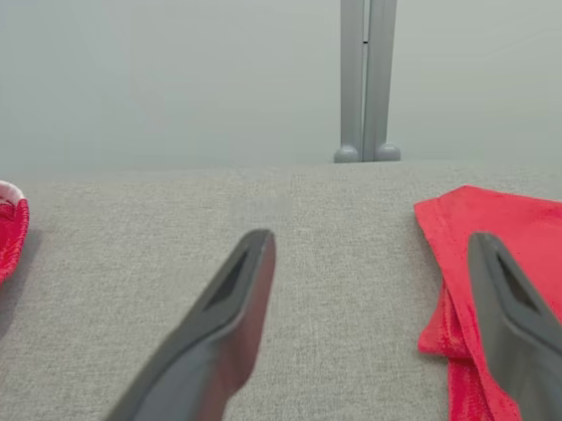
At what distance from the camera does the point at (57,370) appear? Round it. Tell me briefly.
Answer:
25 cm or so.
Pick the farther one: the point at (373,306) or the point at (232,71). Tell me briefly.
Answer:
The point at (232,71), I'd say.
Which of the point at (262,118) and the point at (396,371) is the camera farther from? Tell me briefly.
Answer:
the point at (262,118)
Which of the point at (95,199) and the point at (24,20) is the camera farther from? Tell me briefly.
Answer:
The point at (24,20) is farther.
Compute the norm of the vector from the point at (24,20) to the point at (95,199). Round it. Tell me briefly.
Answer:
I'd say 40 cm.
